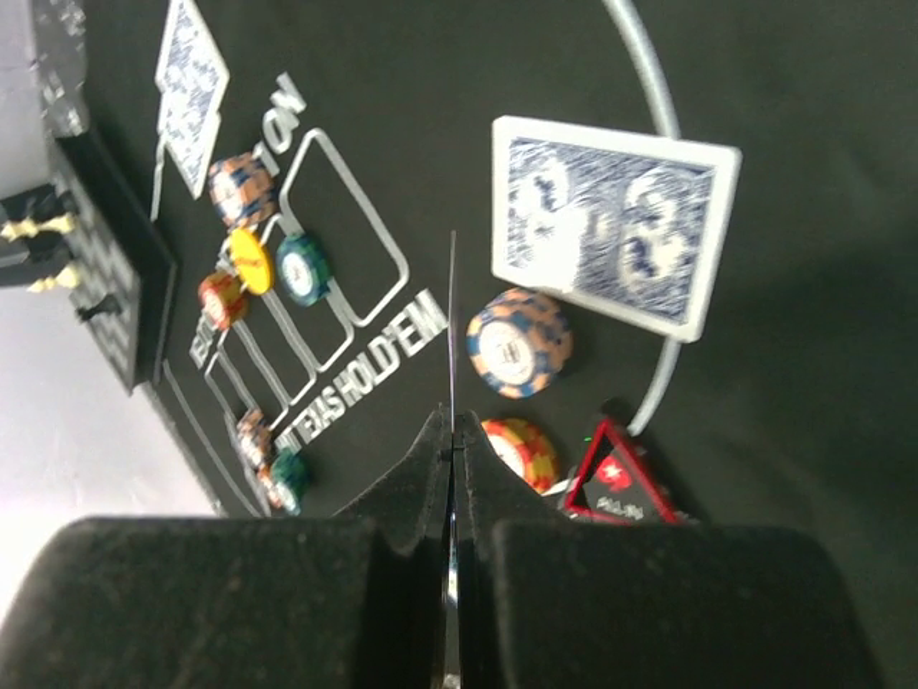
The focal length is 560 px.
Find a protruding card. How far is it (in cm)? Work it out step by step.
Pixel: (610, 218)
Edge pixels: (592, 308), (618, 131)
Size in the image = √((618 - 592)² + (308 - 131)²) = 179 px
Physical size ≈ 6.3 cm
Distance = focal length · physical size / size in the image = 560 · 6.3 / 179 = 19.7 cm
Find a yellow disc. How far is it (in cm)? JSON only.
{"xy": [250, 257], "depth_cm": 39.0}
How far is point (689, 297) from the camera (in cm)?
18.2
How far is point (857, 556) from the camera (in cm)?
17.8
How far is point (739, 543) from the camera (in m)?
0.033
